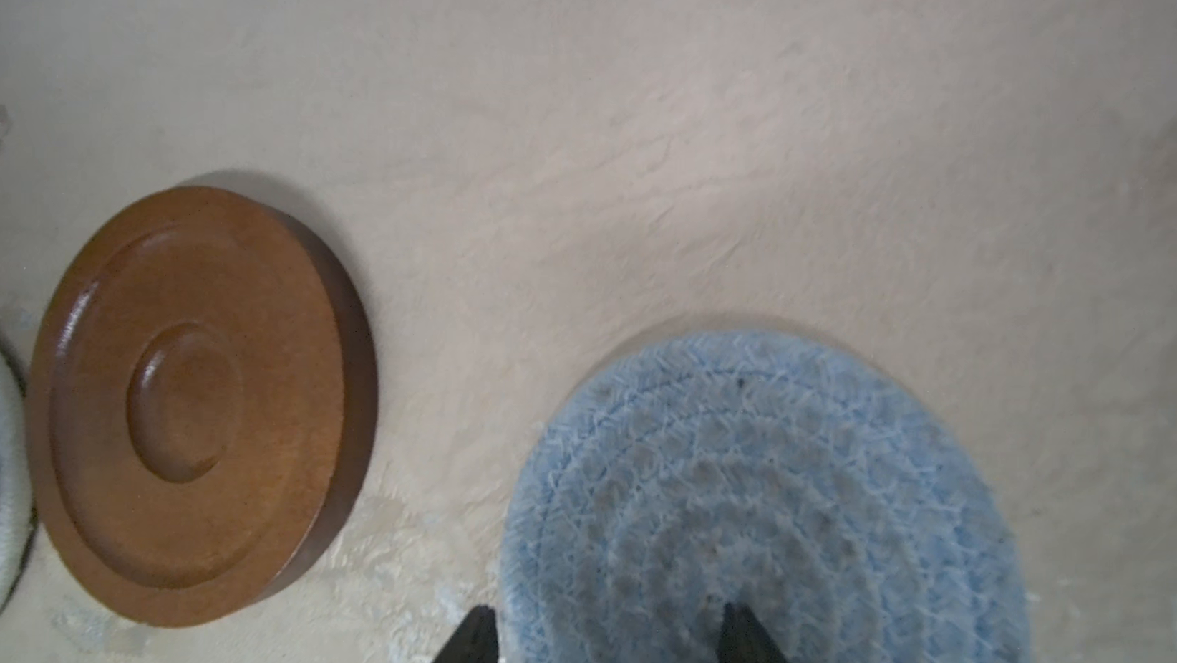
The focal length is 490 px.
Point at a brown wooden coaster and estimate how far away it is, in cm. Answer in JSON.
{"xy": [203, 404], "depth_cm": 13.2}
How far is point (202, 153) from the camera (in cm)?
14.6
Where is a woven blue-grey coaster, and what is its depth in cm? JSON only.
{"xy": [738, 467], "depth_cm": 10.1}
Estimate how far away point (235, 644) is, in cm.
13.4
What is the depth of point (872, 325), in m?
0.101
